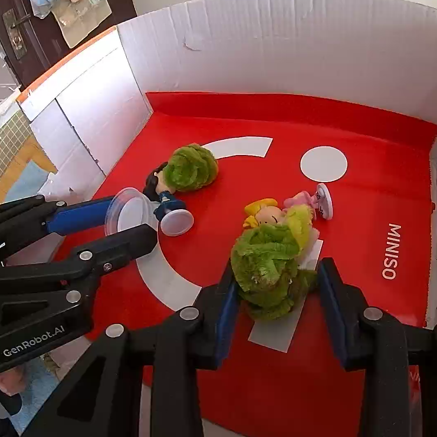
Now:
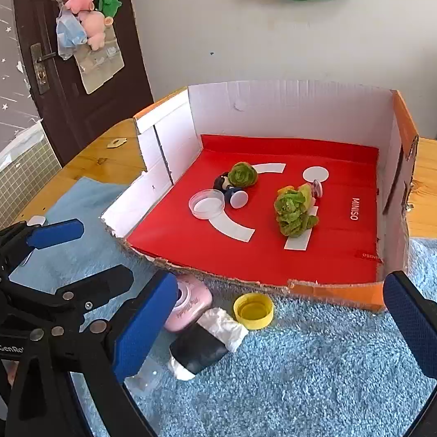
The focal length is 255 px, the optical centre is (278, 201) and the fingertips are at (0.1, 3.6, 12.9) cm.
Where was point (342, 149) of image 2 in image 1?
[373, 118]
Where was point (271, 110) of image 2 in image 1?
[244, 48]
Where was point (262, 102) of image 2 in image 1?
[230, 33]
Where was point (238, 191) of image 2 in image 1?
[174, 210]
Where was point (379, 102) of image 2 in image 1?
out of view
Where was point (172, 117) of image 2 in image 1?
[89, 77]
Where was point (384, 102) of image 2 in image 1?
out of view
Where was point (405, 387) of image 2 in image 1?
out of view
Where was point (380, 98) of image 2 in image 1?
out of view
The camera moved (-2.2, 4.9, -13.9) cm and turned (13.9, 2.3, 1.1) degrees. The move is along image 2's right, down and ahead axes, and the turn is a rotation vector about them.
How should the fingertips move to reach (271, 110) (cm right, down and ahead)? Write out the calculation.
In image 1: (244, 48)
Lens distortion: large, but it has little effect on this depth
With the camera's turn undone = (244, 48) rotated by (-13.9, -2.3, -1.1) degrees = (235, 123)
Disparity in x = 235 - 271 = -36 px
Pixels from centre = 235 - 278 = -43 px
Depth = (focal length * move right - pixels from centre * move ahead) / disparity = (255 * (-2.2) - (-43) * (-13.9)) / (-36) = (-561 - 597.7) / (-36) = -1158.7 / (-36) = 32.2 cm
Right of the camera: about -1.0 cm
Down from the camera: about -12.0 cm
Offset = (right, down, depth) - fingertips = (-1.0, -12.0, 32.2) - (0.1, 3.6, 12.9) = (-1.1, -15.6, 19.3) cm
Between the fingers? no
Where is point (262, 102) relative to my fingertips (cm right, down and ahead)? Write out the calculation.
In image 1: (230, 33)
Lens distortion: too large to triangulate
Depth: about 31.0 cm
Right of the camera: about -2.1 cm
Down from the camera: about -12.7 cm
Offset = (right, down, depth) - fingertips = (-2.1, -12.7, 31.0) - (0.1, 3.6, 12.9) = (-2.2, -16.3, 18.1) cm
Between the fingers? no
